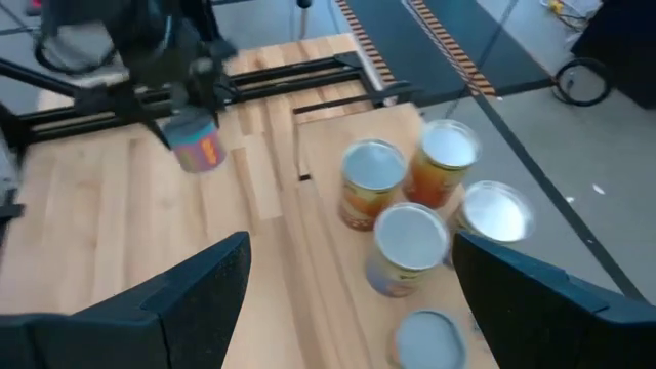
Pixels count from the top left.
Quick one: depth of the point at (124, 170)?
647 millimeters.
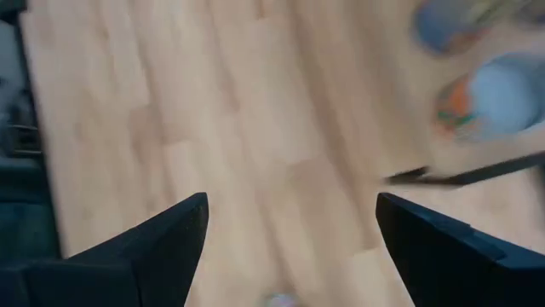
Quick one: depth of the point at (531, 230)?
396 millimeters.
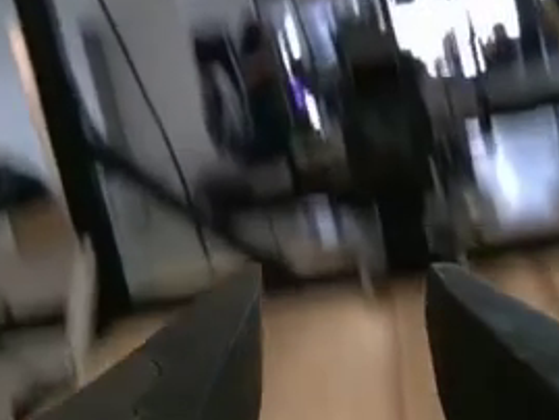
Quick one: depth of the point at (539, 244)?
787 millimeters.
